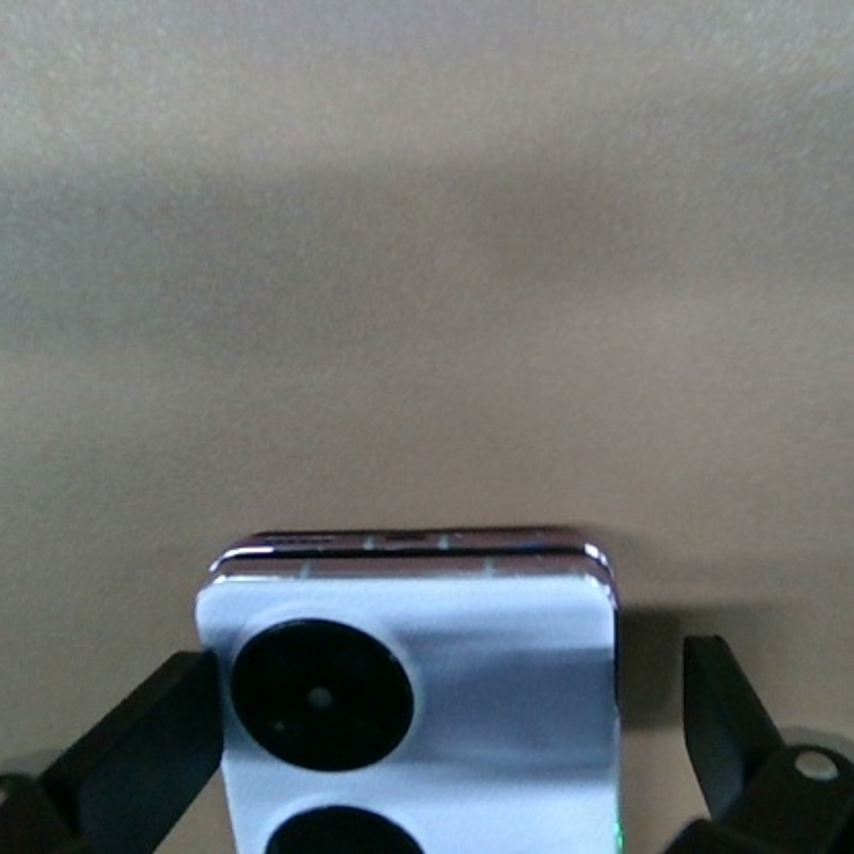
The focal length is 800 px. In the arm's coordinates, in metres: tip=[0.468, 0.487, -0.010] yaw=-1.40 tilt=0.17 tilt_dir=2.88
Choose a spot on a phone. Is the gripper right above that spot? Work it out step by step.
Phone: pixel (411, 692)
Going straight down, the gripper lands at: (451, 653)
Error right in the image ~ -0.004 m
Error up in the image ~ 0.011 m, after correcting for the viewing angle (in raw pixels, the point is below the landing spot)
Image right, in the arm's axes = (cos(yaw), sin(yaw)) = (cos(-1.40), sin(-1.40)) = (0.170, -0.985)
Image up, in the arm's axes = (-sin(yaw), cos(yaw)) = (0.985, 0.170)
Move = error right * image right + error up * image up = -0.004 * (0.170, -0.985) + 0.011 * (0.985, 0.170) = (0.010, 0.006) m
Target = tip + move = (0.468, 0.487) + (0.010, 0.006) = (0.478, 0.493) m
Distance to move = sqrt(0.010**2 + 0.006**2) = 0.012 m
Lined up (within 0.02 m)? 0.012 < 0.02, so yes
